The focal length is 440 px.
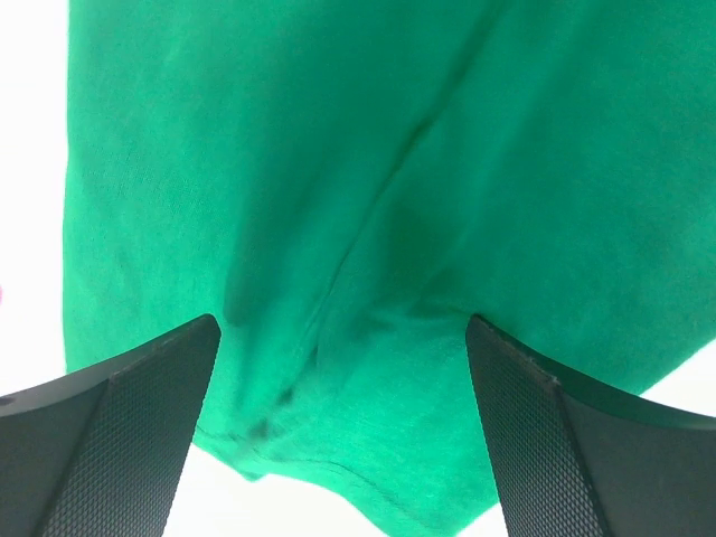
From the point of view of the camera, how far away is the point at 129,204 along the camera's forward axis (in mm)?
150

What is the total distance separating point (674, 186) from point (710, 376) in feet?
0.24

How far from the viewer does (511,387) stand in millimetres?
105

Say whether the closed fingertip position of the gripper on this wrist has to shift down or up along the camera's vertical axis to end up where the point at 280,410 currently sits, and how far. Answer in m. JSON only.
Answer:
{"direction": "down", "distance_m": 0.035}

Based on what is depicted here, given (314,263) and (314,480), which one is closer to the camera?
(314,263)

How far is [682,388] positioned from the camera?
14.4cm

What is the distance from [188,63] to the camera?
122mm

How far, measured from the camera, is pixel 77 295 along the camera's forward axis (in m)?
0.18

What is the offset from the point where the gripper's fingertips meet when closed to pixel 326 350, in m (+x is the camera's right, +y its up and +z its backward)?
(-0.005, -0.010, -0.001)

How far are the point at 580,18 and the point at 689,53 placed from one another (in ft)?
0.08

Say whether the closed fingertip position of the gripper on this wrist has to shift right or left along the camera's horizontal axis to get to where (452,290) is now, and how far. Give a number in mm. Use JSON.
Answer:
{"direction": "right", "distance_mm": 35}

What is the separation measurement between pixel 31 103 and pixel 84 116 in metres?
0.02

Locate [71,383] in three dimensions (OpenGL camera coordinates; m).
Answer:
(-0.058, -0.022, -0.087)

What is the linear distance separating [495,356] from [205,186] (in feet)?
0.33

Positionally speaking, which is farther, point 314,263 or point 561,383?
point 314,263

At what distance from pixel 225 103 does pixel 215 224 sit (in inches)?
1.49

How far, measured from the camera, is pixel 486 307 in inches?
5.25

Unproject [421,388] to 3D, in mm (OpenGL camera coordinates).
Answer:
(22, -40, -150)

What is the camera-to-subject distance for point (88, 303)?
18.0 centimetres

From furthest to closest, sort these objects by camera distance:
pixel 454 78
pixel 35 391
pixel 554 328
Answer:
1. pixel 554 328
2. pixel 454 78
3. pixel 35 391

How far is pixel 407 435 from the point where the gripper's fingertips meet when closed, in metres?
0.05

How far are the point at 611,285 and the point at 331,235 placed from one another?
0.268 feet

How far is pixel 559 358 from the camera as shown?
13.3 cm

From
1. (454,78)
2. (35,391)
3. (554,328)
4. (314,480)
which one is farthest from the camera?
(314,480)

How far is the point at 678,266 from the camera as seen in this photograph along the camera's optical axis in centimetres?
11.7

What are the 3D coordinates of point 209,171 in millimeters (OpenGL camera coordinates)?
(-46, 31, -135)

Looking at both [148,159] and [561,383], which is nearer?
[561,383]
